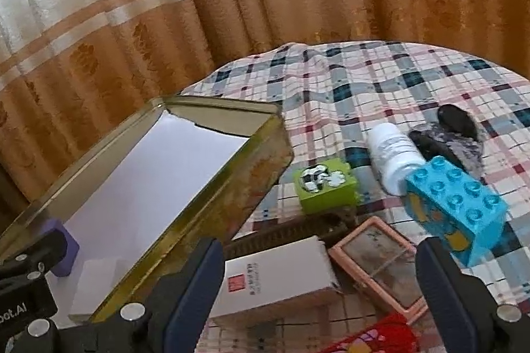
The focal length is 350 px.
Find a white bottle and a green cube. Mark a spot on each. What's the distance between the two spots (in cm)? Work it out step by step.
White bottle: at (391, 154), depth ~ 24.4 cm
Green cube: at (325, 184), depth ~ 24.2 cm
Offset in the image plane ~ 5.2 cm
Depth offset = 24.4 - 24.2 = 0.2 cm
Total distance = sqrt(offset in the image plane**2 + depth offset**2) = sqrt(5.2**2 + 0.2**2) = 5.2 cm
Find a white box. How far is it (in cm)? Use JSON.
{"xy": [275, 282], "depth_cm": 19.3}
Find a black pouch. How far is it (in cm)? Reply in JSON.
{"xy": [451, 135], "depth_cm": 25.6}
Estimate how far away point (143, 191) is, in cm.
31.6
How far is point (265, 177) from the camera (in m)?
0.28
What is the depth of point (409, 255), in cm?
19.7
